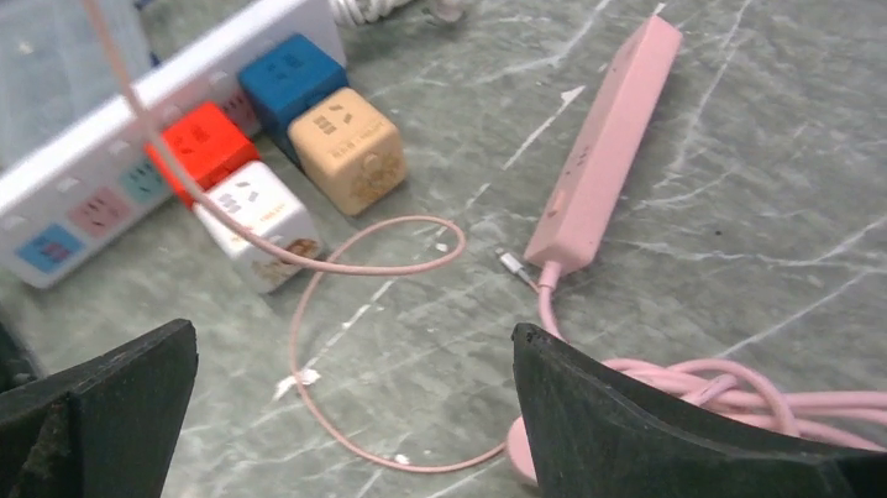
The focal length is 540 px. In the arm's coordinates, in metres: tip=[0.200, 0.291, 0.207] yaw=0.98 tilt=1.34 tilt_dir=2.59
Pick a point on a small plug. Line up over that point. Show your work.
Small plug: pixel (514, 262)
Spot straight below the gripper: (418, 443)
Error right in the picture ~ 0.068 m
Error up in the picture ~ 0.113 m
Picture right, in the arm's axes = (cos(yaw), sin(yaw)) = (cos(0.98), sin(0.98)) = (0.557, 0.830)
Picture up, in the arm's axes = (-sin(yaw), cos(yaw)) = (-0.830, 0.557)
Move = error right * picture right + error up * picture up = 0.068 * (0.557, 0.830) + 0.113 * (-0.830, 0.557) = (-0.056, 0.119) m
Goal = tip + move = (0.200, 0.291) + (-0.056, 0.119) = (0.144, 0.410) m
Length of the move = sqrt((-0.056)**2 + 0.119**2) = 0.132 m
Lined up already (within 0.02 m)? 0.132 >= 0.02, so no
